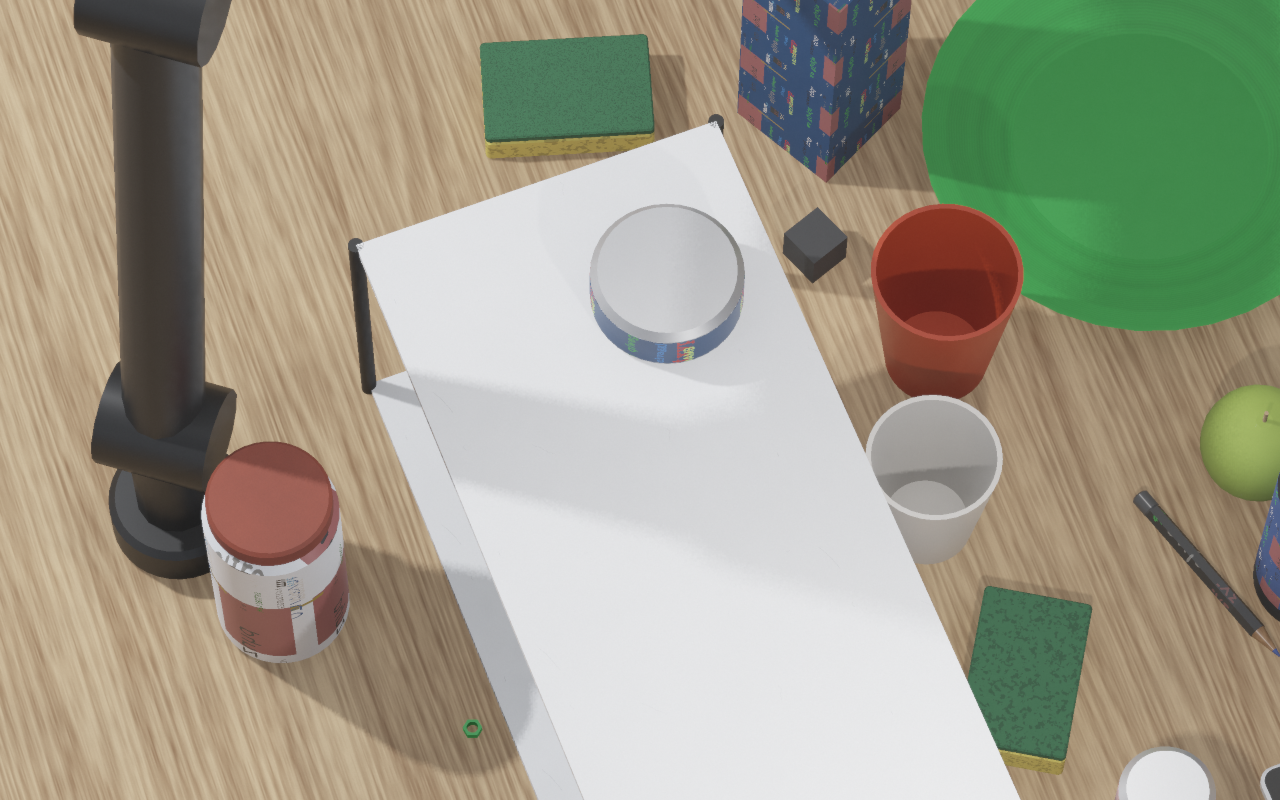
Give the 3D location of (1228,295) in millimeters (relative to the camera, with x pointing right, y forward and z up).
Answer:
(346, 3168, 62)

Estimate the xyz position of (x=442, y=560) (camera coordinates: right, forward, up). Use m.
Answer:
(-0.114, 3.107, -0.093)

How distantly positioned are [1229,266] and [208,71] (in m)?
0.62

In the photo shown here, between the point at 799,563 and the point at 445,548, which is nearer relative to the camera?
the point at 799,563

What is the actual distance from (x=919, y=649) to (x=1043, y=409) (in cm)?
30.8

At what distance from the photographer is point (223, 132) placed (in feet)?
10.59

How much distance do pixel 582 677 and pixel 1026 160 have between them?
519 millimetres

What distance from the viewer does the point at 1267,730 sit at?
3.07m

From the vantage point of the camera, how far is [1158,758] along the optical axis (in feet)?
9.58

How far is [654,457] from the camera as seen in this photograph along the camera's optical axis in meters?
2.94

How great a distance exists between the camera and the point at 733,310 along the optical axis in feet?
9.64

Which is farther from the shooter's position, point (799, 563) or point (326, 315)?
point (326, 315)

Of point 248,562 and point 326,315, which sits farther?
point 326,315

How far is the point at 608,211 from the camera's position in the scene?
118.05 inches

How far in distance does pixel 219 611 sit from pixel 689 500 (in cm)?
30.8

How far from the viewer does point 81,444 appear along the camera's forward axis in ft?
10.31

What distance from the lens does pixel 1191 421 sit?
3152 millimetres
